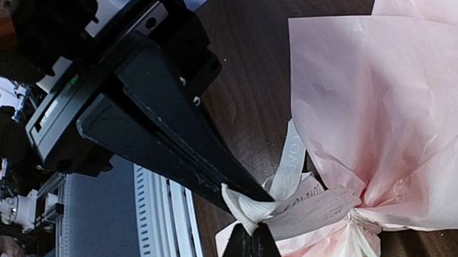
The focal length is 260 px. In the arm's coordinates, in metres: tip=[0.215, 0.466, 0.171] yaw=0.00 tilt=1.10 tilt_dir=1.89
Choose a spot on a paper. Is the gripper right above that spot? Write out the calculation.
Paper: pixel (396, 90)
Going straight down, the gripper lands at: (324, 235)
Offset right in the picture ≈ 0.075 m
Offset up in the picture ≈ 0.098 m
Picture right, in the arm's axes = (cos(yaw), sin(yaw)) = (cos(0.00), sin(0.00)) = (1.000, 0.000)
Picture up, in the arm's axes = (-sin(yaw), cos(yaw)) = (0.000, 1.000)
Move = offset right · picture right + offset up · picture up = 0.075 · (1.000, 0.000) + 0.098 · (0.000, 1.000) = (0.075, 0.098) m
Goal = tip + move = (0.215, 0.466) + (0.075, 0.098) = (0.290, 0.564) m
Length of the move = √(0.075² + 0.098²) = 0.123 m
Lined up (within 0.02 m)? 0.123 ≥ 0.02, so no
